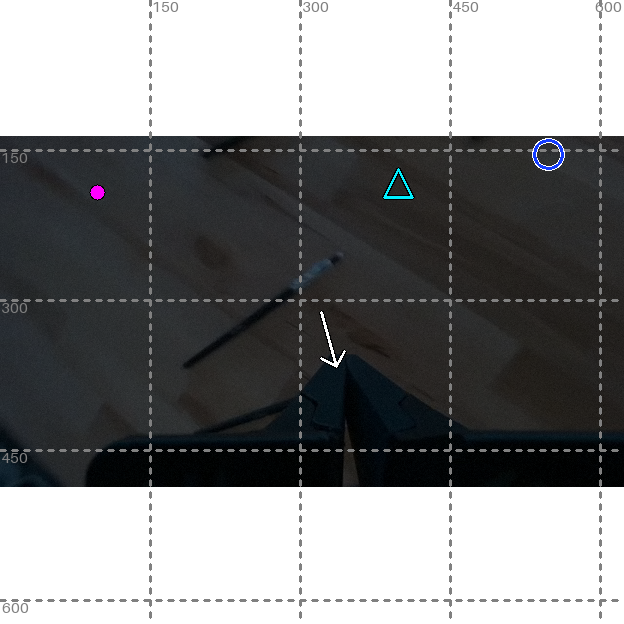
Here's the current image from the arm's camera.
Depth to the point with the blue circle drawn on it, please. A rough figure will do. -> 170 mm
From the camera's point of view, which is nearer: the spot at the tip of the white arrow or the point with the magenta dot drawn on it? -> The spot at the tip of the white arrow
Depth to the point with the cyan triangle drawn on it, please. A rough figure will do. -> 192 mm
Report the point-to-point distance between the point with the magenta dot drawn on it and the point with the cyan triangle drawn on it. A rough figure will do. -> 239 mm
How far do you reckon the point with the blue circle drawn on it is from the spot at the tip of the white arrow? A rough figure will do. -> 175 mm
